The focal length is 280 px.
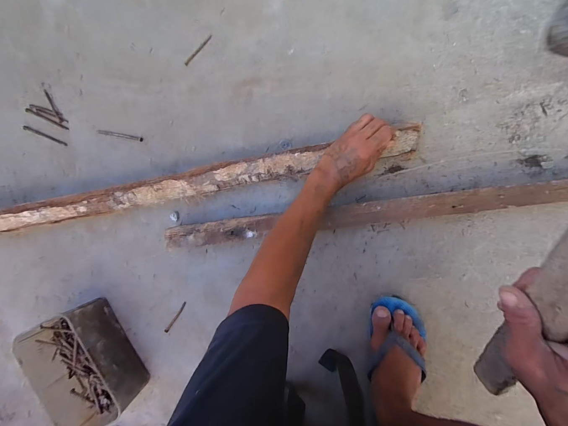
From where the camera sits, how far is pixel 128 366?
1.831 feet

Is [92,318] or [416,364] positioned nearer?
[416,364]

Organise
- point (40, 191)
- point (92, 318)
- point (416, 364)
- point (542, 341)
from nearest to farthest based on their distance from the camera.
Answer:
point (542, 341)
point (416, 364)
point (92, 318)
point (40, 191)

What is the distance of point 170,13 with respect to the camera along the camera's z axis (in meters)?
0.540

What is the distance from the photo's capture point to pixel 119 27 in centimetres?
55.6

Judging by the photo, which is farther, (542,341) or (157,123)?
(157,123)

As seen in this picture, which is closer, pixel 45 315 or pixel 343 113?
pixel 343 113

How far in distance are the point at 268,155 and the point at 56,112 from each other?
0.465 metres

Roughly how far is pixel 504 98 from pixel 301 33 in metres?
0.373

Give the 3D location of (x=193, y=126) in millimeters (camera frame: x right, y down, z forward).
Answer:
(-176, -169, 547)

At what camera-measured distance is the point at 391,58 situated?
505mm

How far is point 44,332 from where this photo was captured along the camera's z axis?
54.2cm

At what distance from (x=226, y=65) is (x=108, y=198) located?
1.087ft

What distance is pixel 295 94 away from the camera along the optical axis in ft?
1.703

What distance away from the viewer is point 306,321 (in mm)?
541

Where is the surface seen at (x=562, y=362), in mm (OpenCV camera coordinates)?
(206, 110, 207)

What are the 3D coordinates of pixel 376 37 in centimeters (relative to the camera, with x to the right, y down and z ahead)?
(16.5, -31.4, 50.1)

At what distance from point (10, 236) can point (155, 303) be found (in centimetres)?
34.6

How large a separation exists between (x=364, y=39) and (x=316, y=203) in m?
0.324

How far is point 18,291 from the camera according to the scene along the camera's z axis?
61.5cm

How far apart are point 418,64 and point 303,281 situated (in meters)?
0.445

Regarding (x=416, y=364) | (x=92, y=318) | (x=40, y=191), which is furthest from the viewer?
(x=40, y=191)

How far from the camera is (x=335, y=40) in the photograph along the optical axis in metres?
0.506
